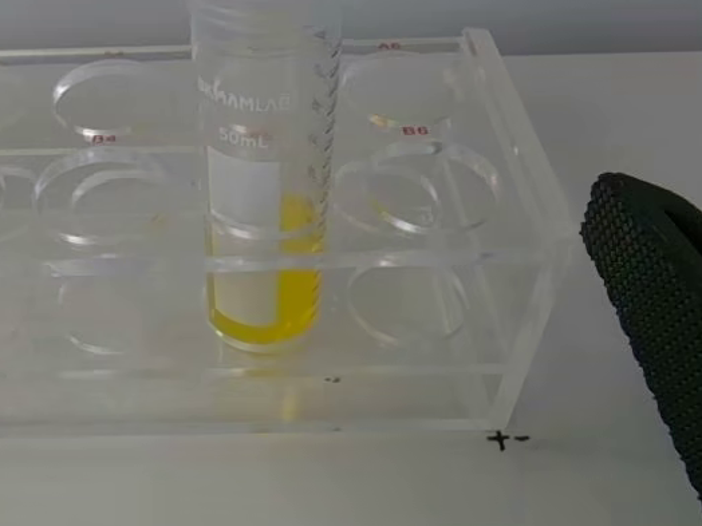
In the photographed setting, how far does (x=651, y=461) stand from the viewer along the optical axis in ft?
0.79

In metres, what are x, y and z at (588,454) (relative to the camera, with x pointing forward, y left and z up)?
(0.240, -0.059, -0.049)

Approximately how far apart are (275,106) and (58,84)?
86 mm

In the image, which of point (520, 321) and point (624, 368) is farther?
point (624, 368)

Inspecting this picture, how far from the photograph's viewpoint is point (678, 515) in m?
0.23

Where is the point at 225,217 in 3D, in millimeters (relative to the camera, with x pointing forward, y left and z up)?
(182, 27, 10)

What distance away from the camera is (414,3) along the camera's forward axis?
361 millimetres

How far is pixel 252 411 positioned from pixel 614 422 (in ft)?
0.31

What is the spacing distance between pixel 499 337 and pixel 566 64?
0.17m

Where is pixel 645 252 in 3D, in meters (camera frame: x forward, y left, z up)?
(0.116, -0.035, 0.001)

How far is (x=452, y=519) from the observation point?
22.2 centimetres

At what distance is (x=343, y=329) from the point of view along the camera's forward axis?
24.5cm

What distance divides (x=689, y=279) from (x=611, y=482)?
14.1cm

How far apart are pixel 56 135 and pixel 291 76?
0.10 metres

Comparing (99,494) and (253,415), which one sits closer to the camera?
(99,494)

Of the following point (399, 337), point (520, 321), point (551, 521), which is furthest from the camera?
point (399, 337)

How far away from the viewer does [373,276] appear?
0.838ft

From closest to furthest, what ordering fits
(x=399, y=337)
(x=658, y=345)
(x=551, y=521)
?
(x=658, y=345) < (x=551, y=521) < (x=399, y=337)

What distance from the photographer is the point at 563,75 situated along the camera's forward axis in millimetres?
362

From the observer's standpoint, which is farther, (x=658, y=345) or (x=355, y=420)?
(x=355, y=420)

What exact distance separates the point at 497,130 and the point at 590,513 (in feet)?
0.32

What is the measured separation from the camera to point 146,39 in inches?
13.81

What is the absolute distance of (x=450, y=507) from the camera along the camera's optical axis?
224 mm
